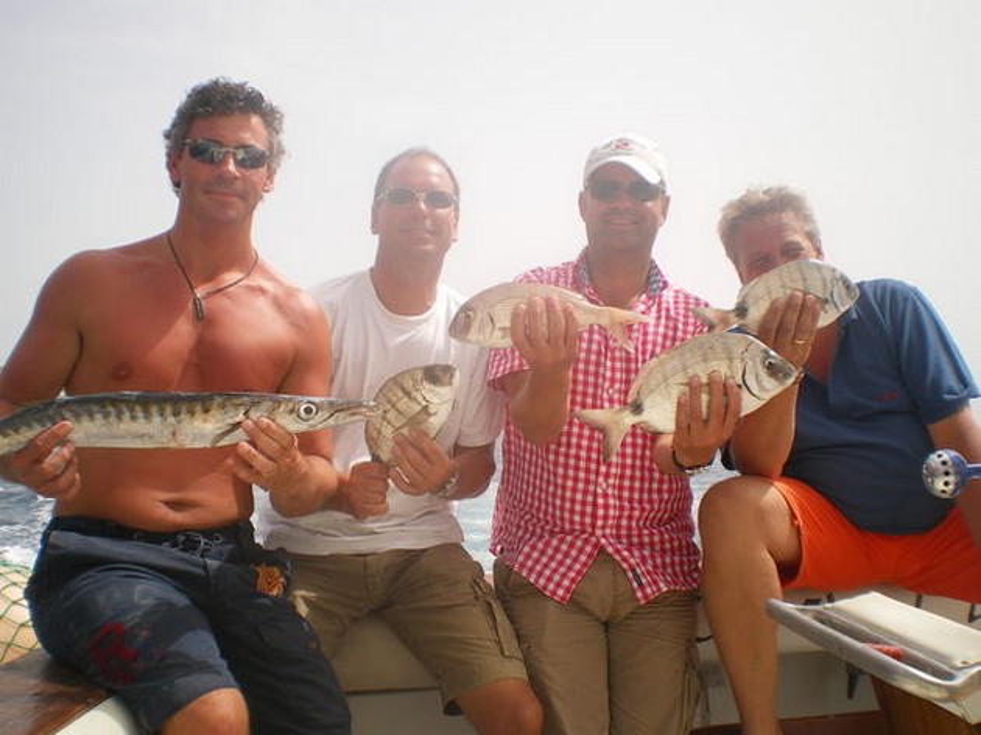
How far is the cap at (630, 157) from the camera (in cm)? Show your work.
Opposite edges: (583, 167), (667, 170)
Actual size ≈ 16.9 cm
Size in pixels = √((667 − 583)² + (170 − 167)²) = 84 px
Focal length ≈ 1020 px
Depth = focal length × actual size ÷ size in pixels = 1020 × 16.9 ÷ 84 = 205.2 cm
